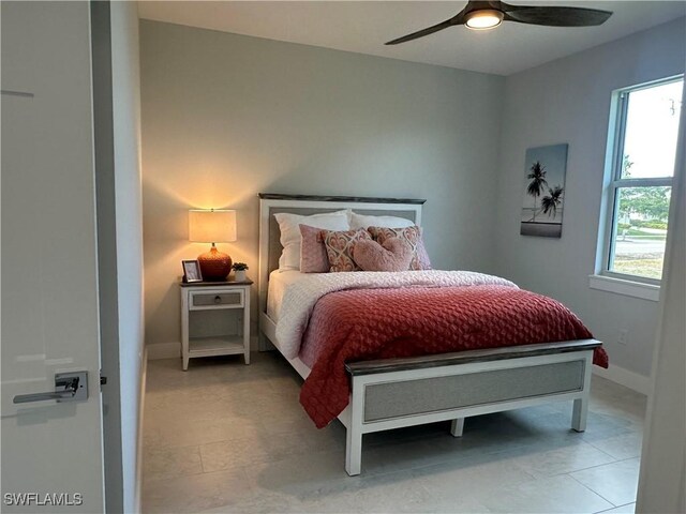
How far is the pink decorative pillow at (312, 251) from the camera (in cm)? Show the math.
Opposite edges: (314, 226), (314, 273)
Real span ~ 36.4 cm
Span in pixels = 273 - 226 = 47 px
Focal length ~ 470 px
Depth = focal length * real span / span in pixels = 470 * 36.4 / 47 = 364.0 cm
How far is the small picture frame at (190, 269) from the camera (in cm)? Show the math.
Opposite edges: (192, 259), (192, 282)
Real span ~ 18.4 cm
Span in pixels = 282 - 259 = 23 px
Depth = focal length * real span / span in pixels = 470 * 18.4 / 23 = 376.0 cm
